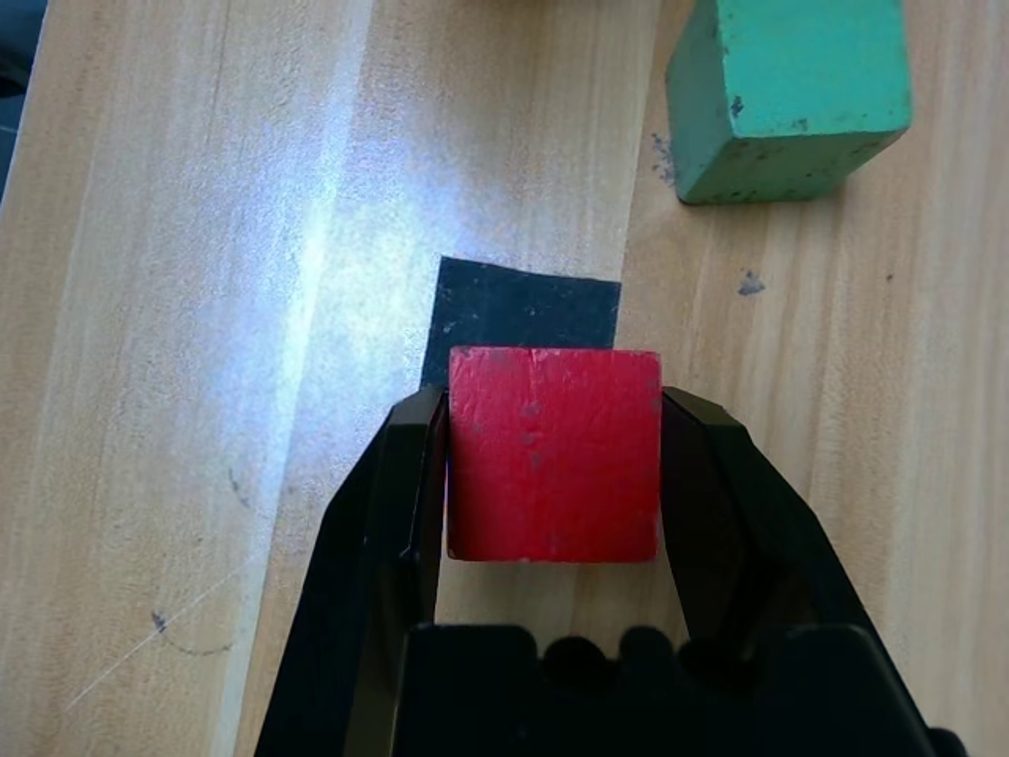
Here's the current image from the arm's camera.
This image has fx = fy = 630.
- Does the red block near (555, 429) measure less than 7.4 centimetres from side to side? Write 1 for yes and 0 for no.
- 1
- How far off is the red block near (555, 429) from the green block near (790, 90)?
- 9.0 centimetres
